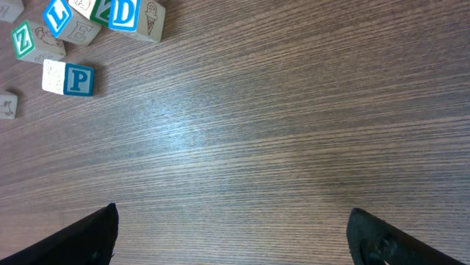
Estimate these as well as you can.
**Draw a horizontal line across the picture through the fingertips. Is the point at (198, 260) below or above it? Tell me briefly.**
In the picture, the point at (198, 260) is below the fingertips.

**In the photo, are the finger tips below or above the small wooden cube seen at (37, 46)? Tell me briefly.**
In the photo, the finger tips are below the small wooden cube seen at (37, 46).

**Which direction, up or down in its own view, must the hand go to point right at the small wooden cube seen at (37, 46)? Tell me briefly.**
Up, in its own frame.

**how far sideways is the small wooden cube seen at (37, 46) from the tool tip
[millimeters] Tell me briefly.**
About 192 mm left.

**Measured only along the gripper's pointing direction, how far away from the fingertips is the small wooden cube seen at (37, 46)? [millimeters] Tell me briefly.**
Approx. 170 mm.

